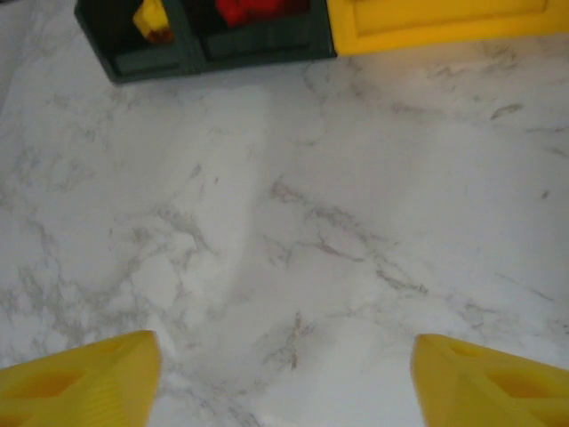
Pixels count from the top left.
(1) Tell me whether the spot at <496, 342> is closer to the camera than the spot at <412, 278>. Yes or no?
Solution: yes
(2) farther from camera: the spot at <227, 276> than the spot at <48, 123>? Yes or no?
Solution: no
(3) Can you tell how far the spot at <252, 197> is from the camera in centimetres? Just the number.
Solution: 26.2
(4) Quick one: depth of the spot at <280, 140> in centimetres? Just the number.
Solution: 26.0
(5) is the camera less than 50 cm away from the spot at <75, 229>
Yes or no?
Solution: yes
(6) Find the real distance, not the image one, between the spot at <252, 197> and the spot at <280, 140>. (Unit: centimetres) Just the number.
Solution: 4.6
